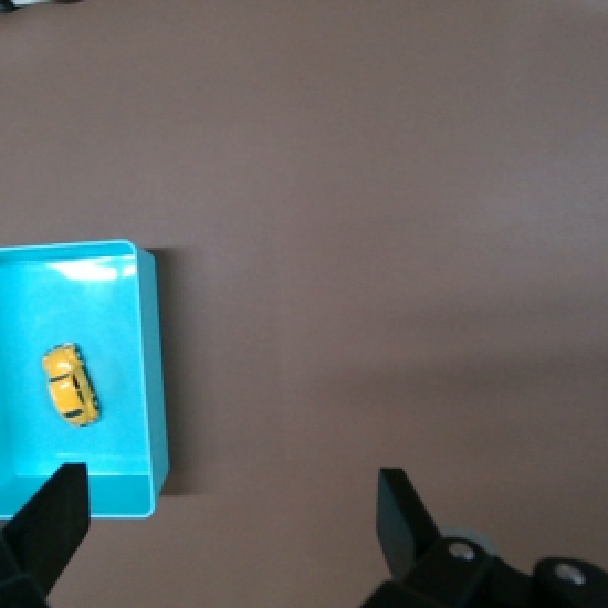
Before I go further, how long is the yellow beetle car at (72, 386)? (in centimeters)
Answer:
About 10.9 centimetres
